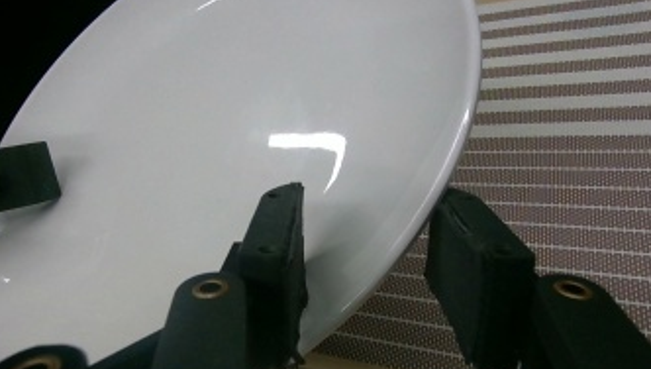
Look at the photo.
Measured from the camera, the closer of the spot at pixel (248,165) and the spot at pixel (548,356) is the spot at pixel (548,356).
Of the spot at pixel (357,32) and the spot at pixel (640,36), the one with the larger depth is the spot at pixel (640,36).
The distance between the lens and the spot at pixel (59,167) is 184 mm.
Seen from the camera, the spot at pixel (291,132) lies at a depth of 153 mm.
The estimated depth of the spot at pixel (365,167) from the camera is 118 mm.
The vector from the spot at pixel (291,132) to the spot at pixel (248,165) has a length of 20 mm.
